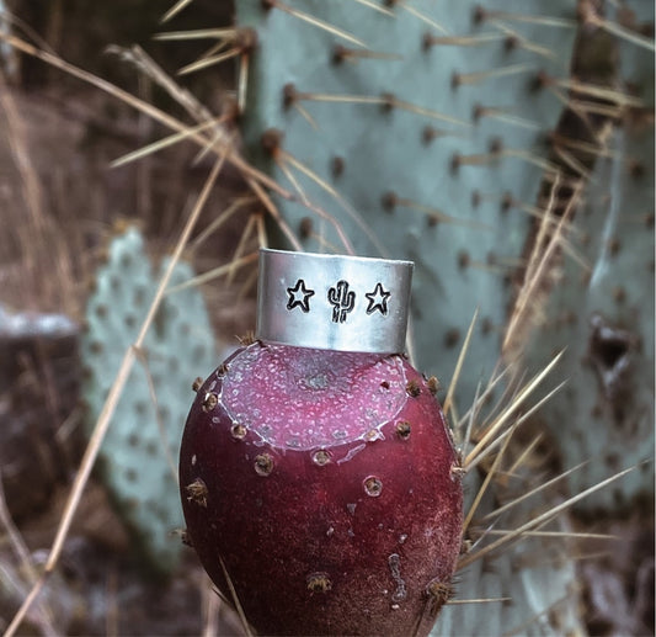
What's the depth of the silver ring at 332,301 in this frame?
Options: 0.19m | 0.85m | 0.41m
Answer:
0.19m
What depth would a depth sensor at the camera report for pixel 337,306?
Options: 0.19m | 0.30m
Answer:
0.19m
Does pixel 251,22 appear deeper in the image than pixel 390,482?
Options: Yes | No
Answer:
Yes
pixel 260,148 further than 0.6m from cam
Options: No | Yes
Answer:
No
